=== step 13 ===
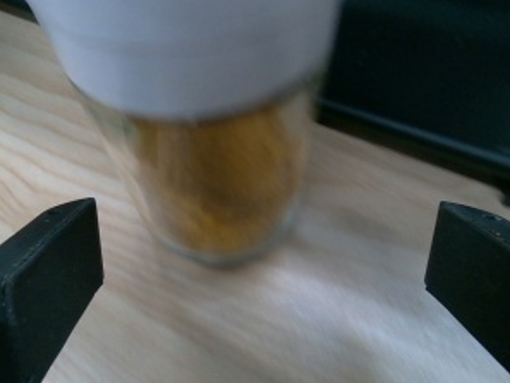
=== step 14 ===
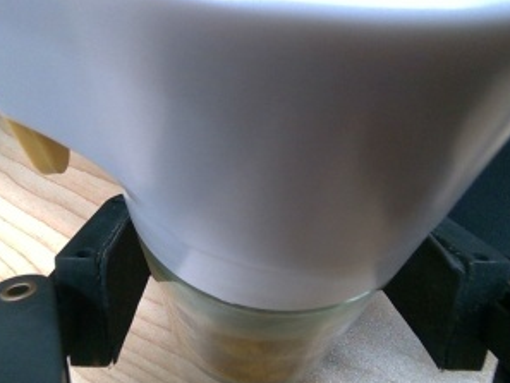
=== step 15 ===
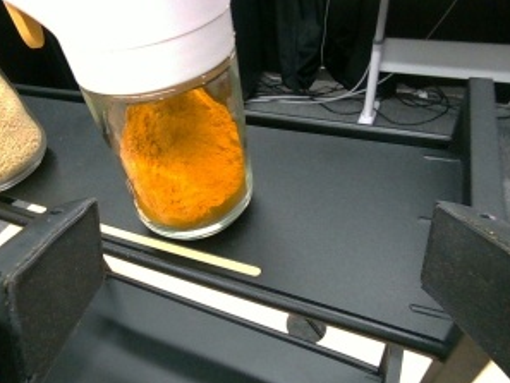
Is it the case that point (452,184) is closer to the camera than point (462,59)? Yep.
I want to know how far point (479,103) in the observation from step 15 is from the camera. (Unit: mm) 155 mm.
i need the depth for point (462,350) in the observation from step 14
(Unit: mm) 75 mm.
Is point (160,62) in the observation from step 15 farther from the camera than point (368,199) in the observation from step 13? Nope.
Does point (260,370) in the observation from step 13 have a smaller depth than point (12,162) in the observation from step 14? Yep.
